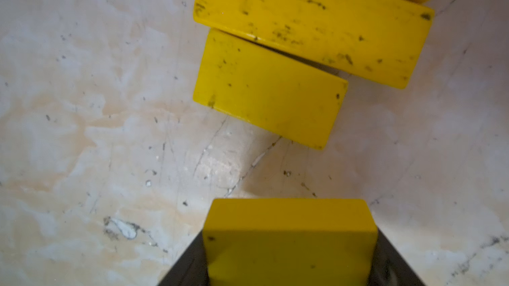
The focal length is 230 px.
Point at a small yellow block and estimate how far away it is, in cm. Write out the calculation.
Position in the image: (260, 86)
Edges: (201, 63), (336, 116)
Apparent span = sqrt((336 - 201)^2 + (116 - 63)^2) = 145 px
True span: about 6.0 cm
Distance = focal length * true span / apparent span = 230 * 6.0 / 145 = 9.5 cm
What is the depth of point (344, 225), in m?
0.08
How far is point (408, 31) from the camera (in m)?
0.09
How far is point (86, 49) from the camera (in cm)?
11.2
